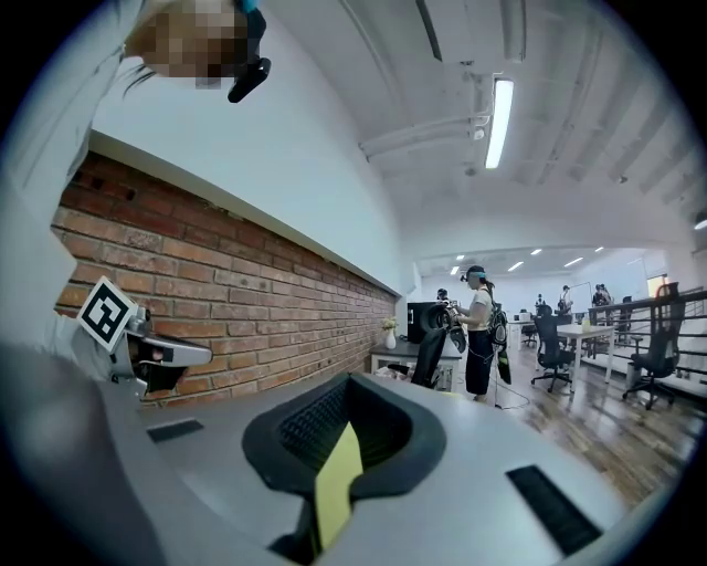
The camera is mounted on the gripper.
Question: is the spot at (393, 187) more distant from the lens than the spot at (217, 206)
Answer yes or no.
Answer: Yes

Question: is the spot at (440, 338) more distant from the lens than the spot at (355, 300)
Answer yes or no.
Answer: No

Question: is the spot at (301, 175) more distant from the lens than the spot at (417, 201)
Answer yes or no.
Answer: No

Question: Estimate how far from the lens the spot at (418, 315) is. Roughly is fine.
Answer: 1.8m

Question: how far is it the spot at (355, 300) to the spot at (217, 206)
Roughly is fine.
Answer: 1.1m

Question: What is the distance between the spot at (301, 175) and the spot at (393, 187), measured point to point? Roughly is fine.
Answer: 2.1m

